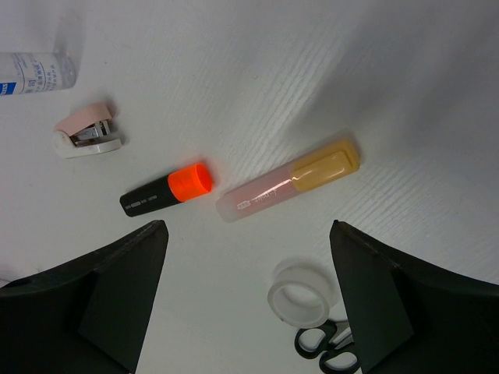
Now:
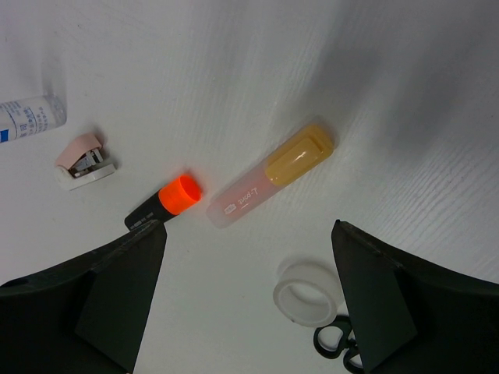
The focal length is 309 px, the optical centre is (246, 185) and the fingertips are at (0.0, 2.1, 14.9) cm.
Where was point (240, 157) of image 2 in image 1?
[263, 156]
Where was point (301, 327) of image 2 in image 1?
[289, 327]
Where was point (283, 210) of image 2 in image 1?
[294, 213]
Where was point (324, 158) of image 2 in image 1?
[351, 172]
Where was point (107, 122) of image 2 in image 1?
[124, 95]
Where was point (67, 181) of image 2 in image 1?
[66, 148]
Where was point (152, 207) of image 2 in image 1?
[157, 190]
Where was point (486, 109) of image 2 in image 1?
out of view
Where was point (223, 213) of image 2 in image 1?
[235, 207]
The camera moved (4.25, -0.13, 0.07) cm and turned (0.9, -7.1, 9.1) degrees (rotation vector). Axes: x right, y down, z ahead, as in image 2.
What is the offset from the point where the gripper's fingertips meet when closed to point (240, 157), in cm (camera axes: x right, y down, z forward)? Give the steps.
In image 1: (263, 156)
Lens distortion: small
Corrected for the turn = (263, 156) rotated by (-0.9, 7.1, -9.1) degrees = (297, 155)
Disparity in x = 297 - 240 = 57 px
Pixels from centre = 297 - 246 = 51 px
Depth = (focal length × move right - pixels from centre × move ahead) / disparity = (309 × 4.25 - 51 × 0.07) / 57 = (1313.25 - 3.57) / 57 = 1309.68 / 57 = 23.0 cm
Right of the camera = (x - centre x) × depth / focal length = (240 - 246) × 23.0 / 309 = -0.4 cm
Down from the camera = (y - centre y) × depth / focal length = (157 - 185) × 23.0 / 309 = -2.1 cm
From the fingertips = (right, down, depth) - fingertips = (-0.4, -2.1, 23.0) - (0.0, 2.1, 14.9) = (-0.4, -4.2, 8.1) cm
Between the fingers? no
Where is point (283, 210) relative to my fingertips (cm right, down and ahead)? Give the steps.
In image 1: (294, 213)
Lens distortion: small
Corrected for the turn = (294, 213) rotated by (-0.9, 7.1, -9.1) degrees = (339, 207)
Disparity in x = 339 - 283 = 56 px
Pixels from centre = 339 - 246 = 93 px
Depth = (focal length × move right - pixels from centre × move ahead) / disparity = (309 × 4.25 - 93 × 0.07) / 56 = (1313.25 - 6.51) / 56 = 1306.74 / 56 = 23.3 cm
Right of the camera = (x - centre x) × depth / focal length = (283 - 246) × 23.3 / 309 = 2.8 cm
Down from the camera = (y - centre y) × depth / focal length = (210 - 185) × 23.3 / 309 = 1.9 cm
From the fingertips = (right, down, depth) - fingertips = (2.8, 1.9, 23.3) - (0.0, 2.1, 14.9) = (2.8, -0.2, 8.4) cm
Between the fingers? no
